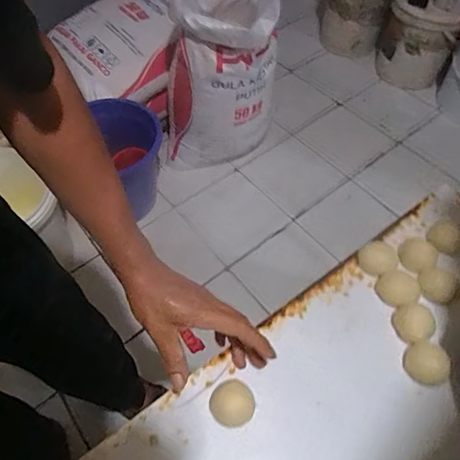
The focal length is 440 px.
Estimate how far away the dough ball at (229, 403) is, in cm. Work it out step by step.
Endpoints: (232, 378), (232, 428)
Real size ≈ 5.3 cm
Apparent size = 428 − 378 = 50 px
Depth = focal length × real size / apparent size = 440 × 5.3 / 50 = 46.6 cm
